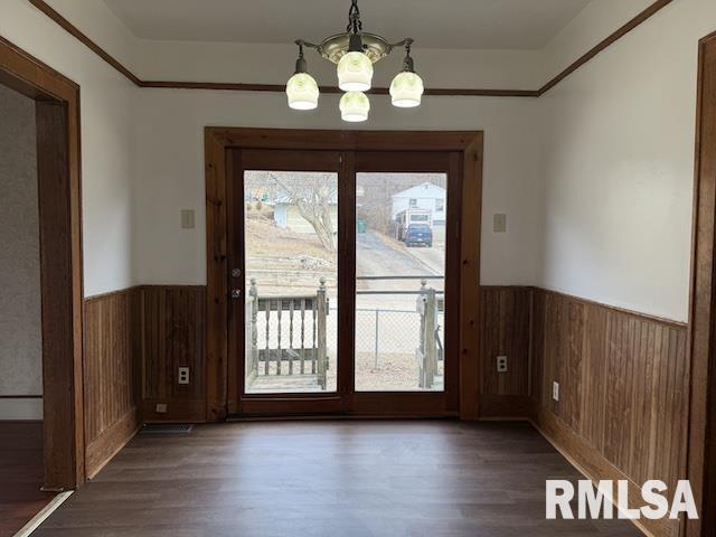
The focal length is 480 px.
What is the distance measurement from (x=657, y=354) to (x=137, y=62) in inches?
140

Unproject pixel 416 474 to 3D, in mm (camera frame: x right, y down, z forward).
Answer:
(329, 1155, 2699)

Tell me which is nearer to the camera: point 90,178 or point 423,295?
point 90,178

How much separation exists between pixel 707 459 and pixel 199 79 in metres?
3.53

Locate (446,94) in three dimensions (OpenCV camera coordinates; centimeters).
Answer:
(63, -124, 344)

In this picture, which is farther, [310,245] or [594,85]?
[310,245]

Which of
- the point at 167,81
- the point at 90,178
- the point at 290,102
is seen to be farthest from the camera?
the point at 167,81

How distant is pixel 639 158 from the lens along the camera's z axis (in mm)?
2316

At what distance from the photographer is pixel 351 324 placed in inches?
140

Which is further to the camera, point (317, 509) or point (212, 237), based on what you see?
point (212, 237)

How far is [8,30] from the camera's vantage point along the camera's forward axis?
195cm

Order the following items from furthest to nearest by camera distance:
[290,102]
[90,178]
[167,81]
[167,81] → [90,178] → [290,102]

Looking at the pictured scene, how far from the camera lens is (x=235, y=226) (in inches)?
137

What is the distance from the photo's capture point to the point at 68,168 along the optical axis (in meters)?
2.44

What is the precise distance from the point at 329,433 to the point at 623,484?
1750 mm

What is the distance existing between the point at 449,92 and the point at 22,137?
2980 mm

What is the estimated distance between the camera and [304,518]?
226 centimetres

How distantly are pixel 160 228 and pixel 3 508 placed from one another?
1829 mm

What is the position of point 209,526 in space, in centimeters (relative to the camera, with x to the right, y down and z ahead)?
(-68, 118, 221)

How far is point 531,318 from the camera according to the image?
3.54 meters

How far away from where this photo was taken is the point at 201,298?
3443 millimetres

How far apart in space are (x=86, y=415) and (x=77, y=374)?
0.28 metres

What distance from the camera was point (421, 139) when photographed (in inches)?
135
